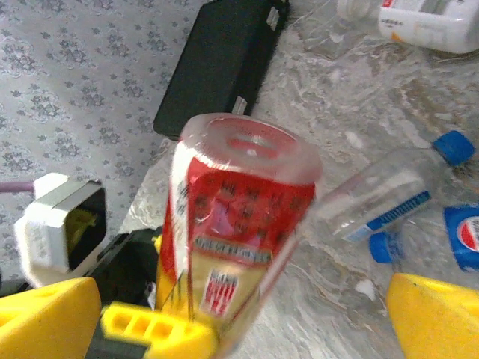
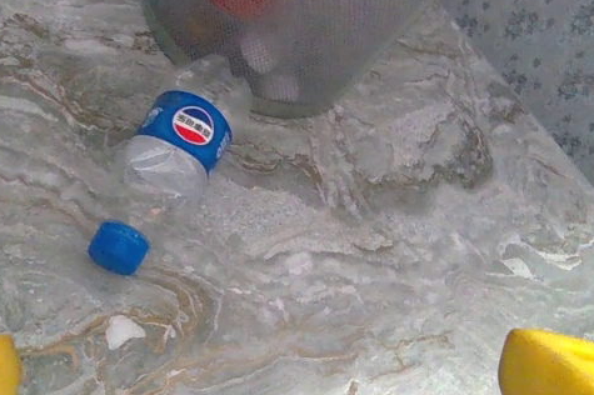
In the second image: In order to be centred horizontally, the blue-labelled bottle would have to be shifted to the right.
